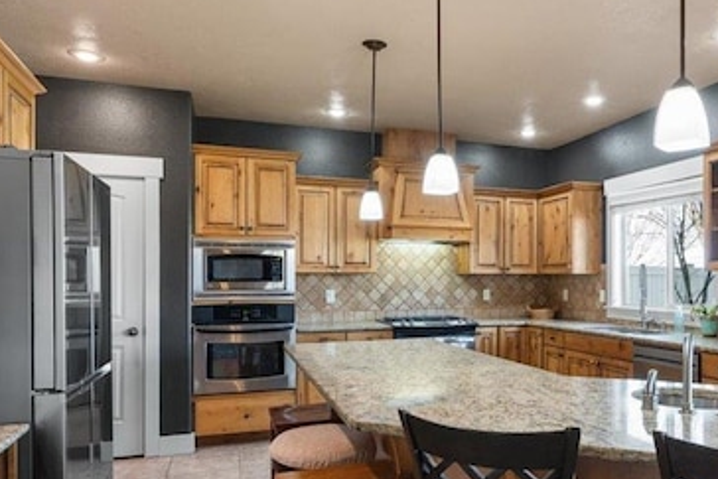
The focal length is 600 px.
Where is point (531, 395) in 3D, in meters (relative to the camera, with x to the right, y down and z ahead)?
(0.61, 0.55, 2.01)

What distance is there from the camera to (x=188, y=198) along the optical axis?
4.82 metres

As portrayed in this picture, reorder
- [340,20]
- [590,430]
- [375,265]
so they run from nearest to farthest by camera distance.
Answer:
[590,430], [340,20], [375,265]

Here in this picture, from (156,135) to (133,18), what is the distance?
1.32 metres

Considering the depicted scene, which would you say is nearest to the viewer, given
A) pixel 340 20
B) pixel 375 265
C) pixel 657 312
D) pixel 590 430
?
pixel 590 430

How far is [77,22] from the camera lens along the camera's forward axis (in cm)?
369

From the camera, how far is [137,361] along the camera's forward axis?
4.70 m

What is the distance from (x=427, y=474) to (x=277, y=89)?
12.5 ft

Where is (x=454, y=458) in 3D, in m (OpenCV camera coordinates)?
(0.22, 0.50, 1.32)

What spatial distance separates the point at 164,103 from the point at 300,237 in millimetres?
1505

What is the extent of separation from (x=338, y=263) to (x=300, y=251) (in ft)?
1.16

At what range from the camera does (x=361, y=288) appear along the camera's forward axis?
5925mm

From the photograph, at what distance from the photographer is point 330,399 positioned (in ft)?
6.83

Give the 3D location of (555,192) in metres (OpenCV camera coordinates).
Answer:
(1.99, -0.48, 5.84)

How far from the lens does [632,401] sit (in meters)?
1.87

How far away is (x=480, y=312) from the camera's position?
6.23 meters

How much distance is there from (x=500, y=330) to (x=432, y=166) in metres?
3.33

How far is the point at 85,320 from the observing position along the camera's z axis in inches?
112

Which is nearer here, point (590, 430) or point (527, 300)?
point (590, 430)

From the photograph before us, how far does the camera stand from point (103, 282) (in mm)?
3196

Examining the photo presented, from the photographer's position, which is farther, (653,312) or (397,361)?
(653,312)

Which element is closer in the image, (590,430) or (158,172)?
(590,430)

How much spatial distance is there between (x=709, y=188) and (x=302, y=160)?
354 cm
